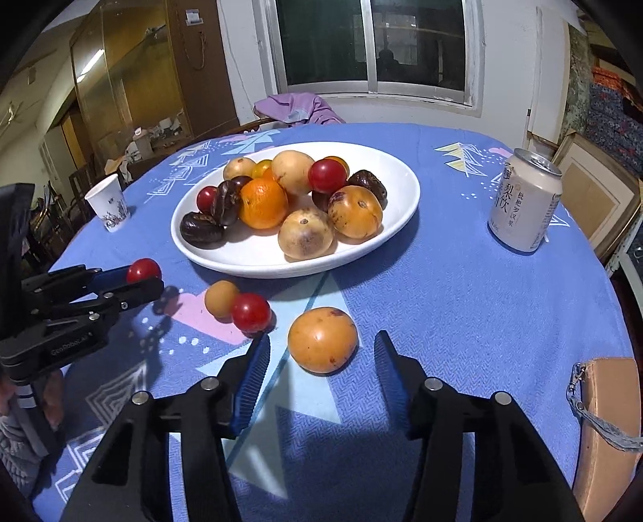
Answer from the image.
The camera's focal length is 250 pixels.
<question>In this picture, how far from the camera is the point at (171, 129) in centimetres?</question>
<answer>117.6</answer>
<question>In this photo, does the point at (394, 138) lie less than 60 cm from the point the shot was taken from? Reply YES or NO.</question>
<answer>YES.</answer>
<question>I want to know how far the point at (247, 135) is from the point at (394, 138). (in centimetres)</question>
<answer>34.5</answer>
<question>How far does the point at (171, 129) sit from the point at (440, 262) in centimetres?</question>
<answer>172.9</answer>
<question>distance from the point at (322, 326) to the point at (324, 295) in centimetres?</question>
<answer>5.0</answer>
<question>Depth to the point at (467, 286), please. (in centimetres)</question>
<answer>17.1</answer>
<question>Checking: how far is the point at (322, 326) from my camera right now in centimetres?</question>
<answer>13.1</answer>
<question>For this image, determine the depth of the point at (247, 135). (in centimetres)</question>
<answer>51.2</answer>
